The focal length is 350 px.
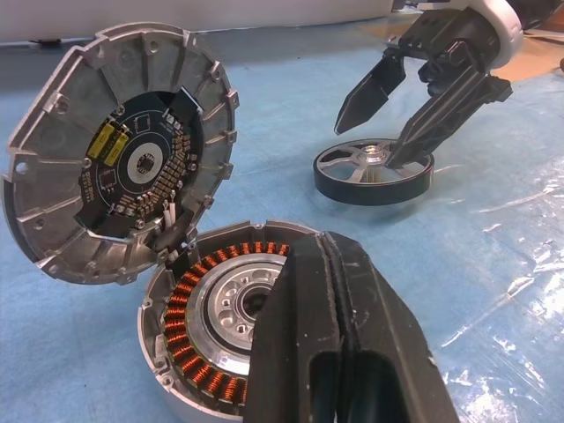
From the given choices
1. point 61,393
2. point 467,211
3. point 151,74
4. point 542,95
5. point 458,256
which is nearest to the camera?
point 151,74

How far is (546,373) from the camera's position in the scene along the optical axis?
0.492ft

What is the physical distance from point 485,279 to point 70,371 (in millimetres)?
208

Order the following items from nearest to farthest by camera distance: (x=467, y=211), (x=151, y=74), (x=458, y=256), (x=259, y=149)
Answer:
(x=151, y=74)
(x=458, y=256)
(x=467, y=211)
(x=259, y=149)

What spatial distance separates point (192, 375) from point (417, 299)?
0.117 meters

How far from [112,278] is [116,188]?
0.035m

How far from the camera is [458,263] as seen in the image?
7.88 inches

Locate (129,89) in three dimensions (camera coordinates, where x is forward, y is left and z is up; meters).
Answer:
(0.101, 0.045, 0.037)

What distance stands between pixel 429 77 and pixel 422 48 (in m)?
0.026

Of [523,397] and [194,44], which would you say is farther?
[523,397]

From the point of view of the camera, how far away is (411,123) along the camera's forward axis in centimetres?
21.8

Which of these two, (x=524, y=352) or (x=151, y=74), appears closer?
(x=151, y=74)

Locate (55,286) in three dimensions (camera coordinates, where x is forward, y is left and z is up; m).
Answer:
(0.175, 0.117, -0.037)

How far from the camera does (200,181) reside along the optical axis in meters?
0.151

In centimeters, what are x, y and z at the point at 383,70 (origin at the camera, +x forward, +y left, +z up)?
(26.3, -7.6, 11.0)

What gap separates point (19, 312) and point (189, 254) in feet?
0.283

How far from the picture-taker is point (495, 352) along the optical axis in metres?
0.157

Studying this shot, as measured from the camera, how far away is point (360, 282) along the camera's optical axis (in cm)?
7.0

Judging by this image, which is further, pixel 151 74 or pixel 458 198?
pixel 458 198

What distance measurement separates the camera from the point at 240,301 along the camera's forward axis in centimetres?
14.3

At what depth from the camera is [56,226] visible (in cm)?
9.8

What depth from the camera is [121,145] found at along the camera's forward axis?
0.360 ft

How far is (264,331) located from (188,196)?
9.6cm
